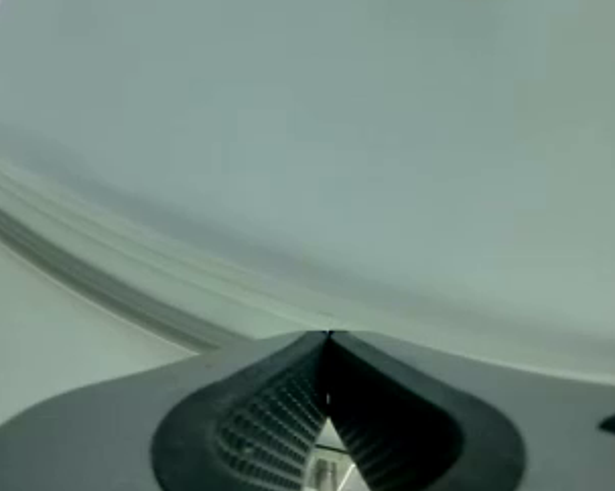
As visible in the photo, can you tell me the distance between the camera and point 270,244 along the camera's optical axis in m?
0.351

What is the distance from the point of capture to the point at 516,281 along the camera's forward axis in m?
0.336

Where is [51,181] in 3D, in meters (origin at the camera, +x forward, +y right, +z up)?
(0.357, -0.363, 0.074)

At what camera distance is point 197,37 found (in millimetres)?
274

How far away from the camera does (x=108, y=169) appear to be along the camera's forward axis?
0.341 m

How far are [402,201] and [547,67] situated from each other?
226 mm

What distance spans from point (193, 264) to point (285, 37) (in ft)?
0.903

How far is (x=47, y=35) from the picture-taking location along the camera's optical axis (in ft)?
0.915

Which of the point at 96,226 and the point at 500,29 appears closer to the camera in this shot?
the point at 500,29

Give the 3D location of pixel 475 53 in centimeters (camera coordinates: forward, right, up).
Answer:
(25.1, 17.8, 19.4)

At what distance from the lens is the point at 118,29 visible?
27.4cm

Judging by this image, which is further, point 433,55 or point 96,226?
point 96,226

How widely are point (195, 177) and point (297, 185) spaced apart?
0.390 ft

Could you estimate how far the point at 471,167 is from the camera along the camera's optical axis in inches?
11.57

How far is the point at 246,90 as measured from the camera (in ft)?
0.958

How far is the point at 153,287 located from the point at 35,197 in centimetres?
23.0

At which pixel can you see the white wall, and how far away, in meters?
(380, 23), 0.251 meters
